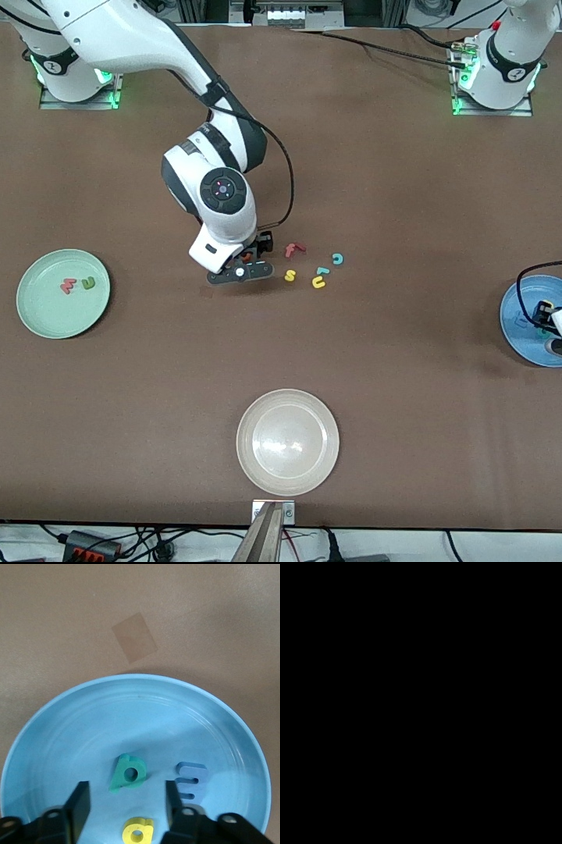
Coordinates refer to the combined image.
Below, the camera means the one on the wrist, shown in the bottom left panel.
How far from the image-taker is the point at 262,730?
7.00 inches

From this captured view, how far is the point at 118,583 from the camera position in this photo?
0.16 metres

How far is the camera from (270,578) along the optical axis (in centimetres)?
15.8

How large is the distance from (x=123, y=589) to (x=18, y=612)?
7.7 cm

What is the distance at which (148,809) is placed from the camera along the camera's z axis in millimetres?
186

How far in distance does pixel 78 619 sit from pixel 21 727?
0.10 meters

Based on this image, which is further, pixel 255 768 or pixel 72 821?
pixel 255 768

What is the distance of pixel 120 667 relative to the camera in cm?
16.9

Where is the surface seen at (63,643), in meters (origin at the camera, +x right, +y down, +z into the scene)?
(-0.056, -0.044, 0.166)

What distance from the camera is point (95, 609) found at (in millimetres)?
162

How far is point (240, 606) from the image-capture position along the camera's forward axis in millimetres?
161

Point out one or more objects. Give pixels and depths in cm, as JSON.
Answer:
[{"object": "blue plate", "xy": [70, 721], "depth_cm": 16.8}]

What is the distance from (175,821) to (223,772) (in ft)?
0.28

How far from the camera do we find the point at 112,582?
158 millimetres

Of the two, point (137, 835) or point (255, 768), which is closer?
point (255, 768)

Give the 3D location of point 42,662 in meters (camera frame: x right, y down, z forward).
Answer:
(-0.072, -0.031, 0.168)

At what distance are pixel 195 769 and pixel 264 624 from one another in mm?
119

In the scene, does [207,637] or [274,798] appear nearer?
[207,637]
